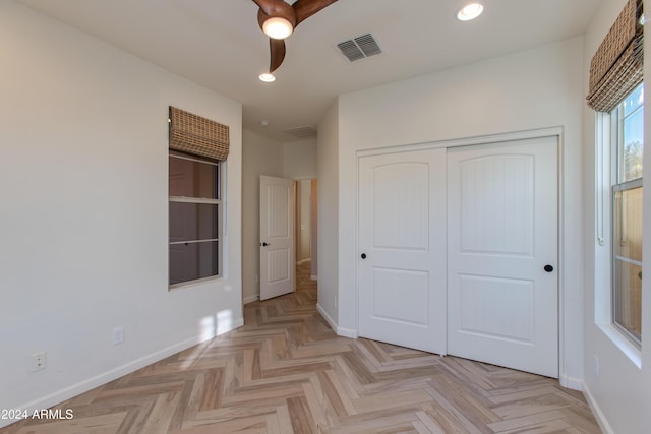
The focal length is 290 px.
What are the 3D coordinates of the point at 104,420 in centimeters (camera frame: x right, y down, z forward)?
(-142, 131, 186)

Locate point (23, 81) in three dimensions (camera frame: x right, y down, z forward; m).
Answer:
(-1.96, -0.88, 1.88)

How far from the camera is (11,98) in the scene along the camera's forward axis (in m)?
1.83

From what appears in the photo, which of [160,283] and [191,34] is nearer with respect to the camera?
[191,34]

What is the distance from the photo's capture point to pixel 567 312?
7.25 ft

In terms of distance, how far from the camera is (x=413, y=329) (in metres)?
2.84

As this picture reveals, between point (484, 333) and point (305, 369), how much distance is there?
160cm

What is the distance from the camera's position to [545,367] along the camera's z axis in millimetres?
2322

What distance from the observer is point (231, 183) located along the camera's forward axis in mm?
3303

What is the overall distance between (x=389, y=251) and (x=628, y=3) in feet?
7.36

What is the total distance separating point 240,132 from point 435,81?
85.6 inches

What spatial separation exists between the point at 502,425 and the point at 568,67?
2.57 m

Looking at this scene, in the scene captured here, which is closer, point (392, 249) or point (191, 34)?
point (191, 34)

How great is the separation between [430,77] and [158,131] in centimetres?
255

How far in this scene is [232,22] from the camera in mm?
2008

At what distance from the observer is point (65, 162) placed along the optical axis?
2049mm

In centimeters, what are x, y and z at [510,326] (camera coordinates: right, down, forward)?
(157, 93, 245)

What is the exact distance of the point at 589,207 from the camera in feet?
6.63

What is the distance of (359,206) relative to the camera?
3.09 metres

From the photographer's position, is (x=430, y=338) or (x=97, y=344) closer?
(x=97, y=344)

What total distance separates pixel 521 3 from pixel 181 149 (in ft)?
9.53
